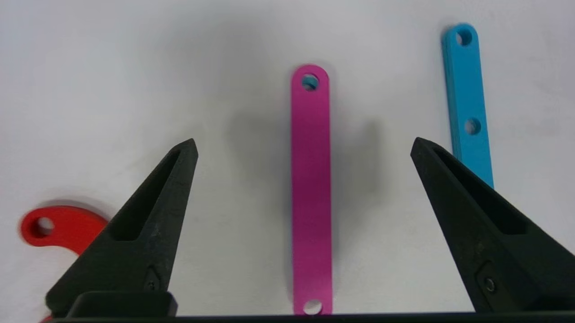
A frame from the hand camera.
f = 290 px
Input: Can u tell how long the pink strip near column 310, row 101 is
(A) 11.9cm (B) 7.2cm
Output: A
Input: Planning a pinch grasp on the pink strip near column 310, row 101: how wide is it? In cm, please.
Output: 2.0cm
Input: How far is the blue strip near column 462, row 64 from me, looking through this camera?
(A) 34.1cm (B) 16.3cm
Output: B
Input: Next, the distance between the pink strip near column 310, row 101 and the blue strip near column 462, row 64.
(A) 31.3cm (B) 9.2cm (C) 17.0cm
Output: B
